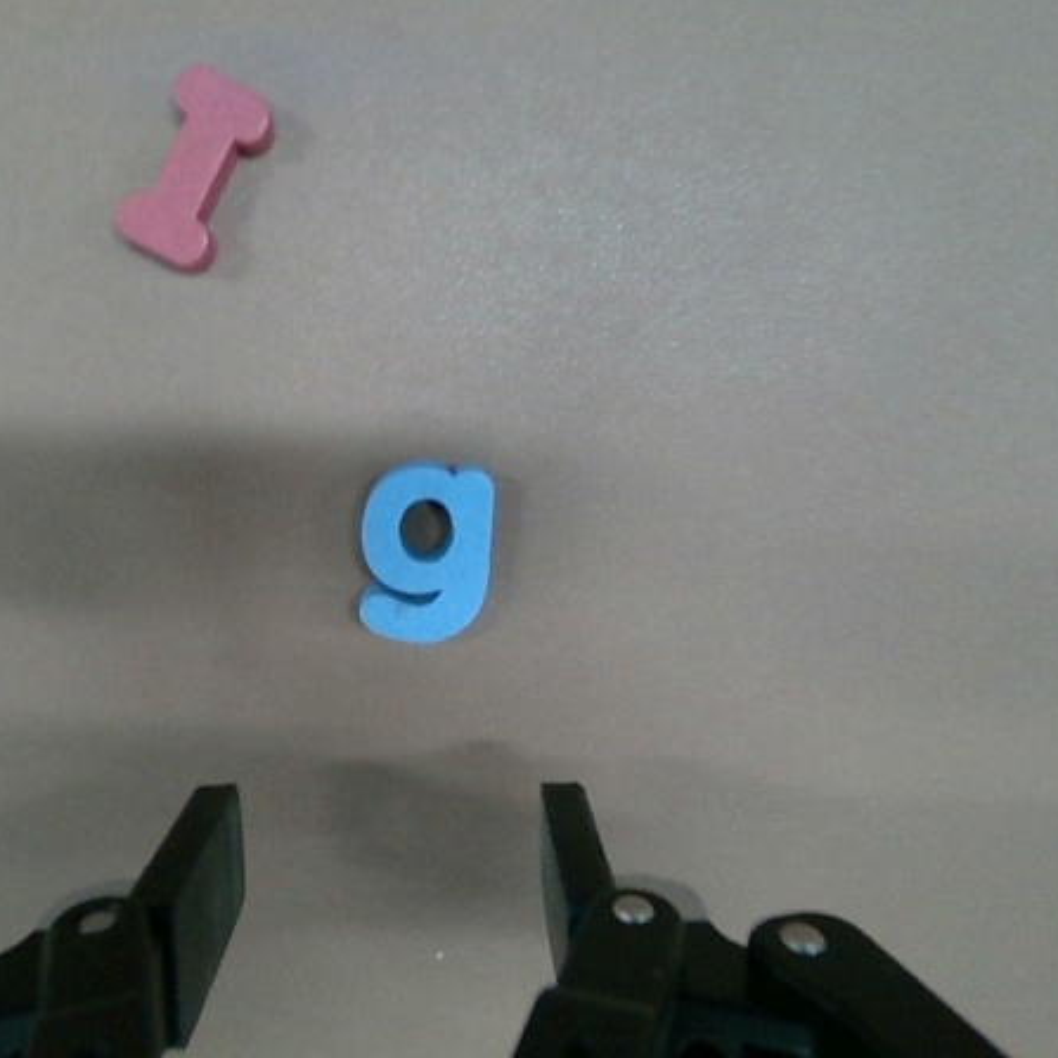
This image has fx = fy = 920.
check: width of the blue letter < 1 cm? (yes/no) No
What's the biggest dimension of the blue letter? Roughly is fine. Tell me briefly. I'd say 3 cm.
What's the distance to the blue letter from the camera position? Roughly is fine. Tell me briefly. Depth: 17 cm.
